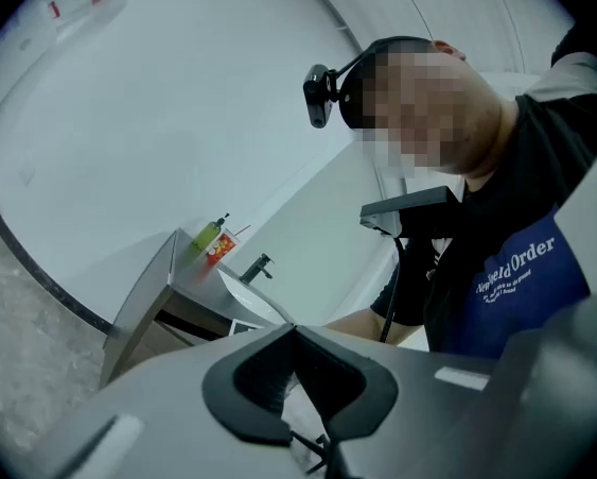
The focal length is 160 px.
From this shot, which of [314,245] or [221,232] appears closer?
[221,232]

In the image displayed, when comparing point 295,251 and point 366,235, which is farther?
point 366,235

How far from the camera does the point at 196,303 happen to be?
9.80 inches

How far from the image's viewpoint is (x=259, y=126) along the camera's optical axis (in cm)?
71.1

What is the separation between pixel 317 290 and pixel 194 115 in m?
1.61

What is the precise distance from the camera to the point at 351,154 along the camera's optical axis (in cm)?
135.4

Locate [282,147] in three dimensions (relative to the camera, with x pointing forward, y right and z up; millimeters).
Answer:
(818, -83, 507)

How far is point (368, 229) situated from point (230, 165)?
1.67m

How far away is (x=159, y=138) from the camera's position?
47.1 cm

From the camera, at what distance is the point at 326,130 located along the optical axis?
3.136 ft

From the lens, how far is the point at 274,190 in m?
0.86

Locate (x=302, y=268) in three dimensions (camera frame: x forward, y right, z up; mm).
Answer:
(1339, 36, -242)

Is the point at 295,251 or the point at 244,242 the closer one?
the point at 244,242

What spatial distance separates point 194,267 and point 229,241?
25.5cm

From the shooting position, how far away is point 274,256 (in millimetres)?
1126

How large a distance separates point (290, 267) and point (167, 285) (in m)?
1.05

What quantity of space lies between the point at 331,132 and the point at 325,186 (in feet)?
1.33

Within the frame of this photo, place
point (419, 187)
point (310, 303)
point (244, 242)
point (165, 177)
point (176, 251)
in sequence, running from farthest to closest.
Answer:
point (419, 187), point (310, 303), point (244, 242), point (165, 177), point (176, 251)

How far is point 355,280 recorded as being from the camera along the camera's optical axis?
2020 mm

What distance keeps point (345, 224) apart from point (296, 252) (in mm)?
610

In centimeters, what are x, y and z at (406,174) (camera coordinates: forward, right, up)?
(161.3, 124.3, 75.4)

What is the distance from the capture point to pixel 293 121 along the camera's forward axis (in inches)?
31.89

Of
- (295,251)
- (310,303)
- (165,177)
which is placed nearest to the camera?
(165,177)
